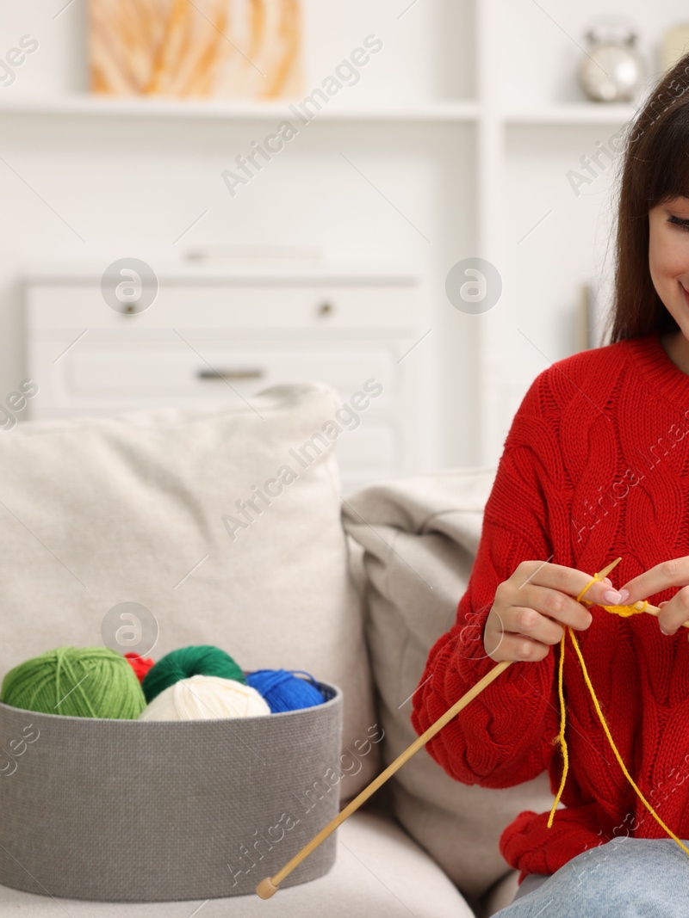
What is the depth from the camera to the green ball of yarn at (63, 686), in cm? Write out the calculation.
Edge pixels: (1, 683), (142, 691)
Actual size across the view ≈ 11.2 cm
Size in the image = √((142 − 1)² + (691 − 683)²) = 141 px
Focal length ≈ 3170 px
Distance = focal length × actual size ÷ size in the image = 3170 × 11.2 ÷ 141 = 251.8 cm
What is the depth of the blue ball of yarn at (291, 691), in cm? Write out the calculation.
Edge pixels: (247, 684), (318, 683)
Actual size across the view ≈ 5.7 cm
Size in the image = √((318 − 247)² + (684 − 683)²) = 71 px
Distance = focal length × actual size ÷ size in the image = 3170 × 5.7 ÷ 71 = 254.5 cm
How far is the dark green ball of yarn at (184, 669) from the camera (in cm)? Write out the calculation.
Edge pixels: (142, 687), (239, 666)
Actual size across the view ≈ 8.1 cm
Size in the image = √((239 − 142)² + (687 − 666)²) = 99 px
Distance = focal length × actual size ÷ size in the image = 3170 × 8.1 ÷ 99 = 259.4 cm
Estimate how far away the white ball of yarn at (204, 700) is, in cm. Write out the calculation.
Edge pixels: (139, 715), (271, 711)
Actual size across the view ≈ 10.4 cm
Size in the image = √((271 − 139)² + (715 − 711)²) = 132 px
Distance = focal length × actual size ÷ size in the image = 3170 × 10.4 ÷ 132 = 249.8 cm
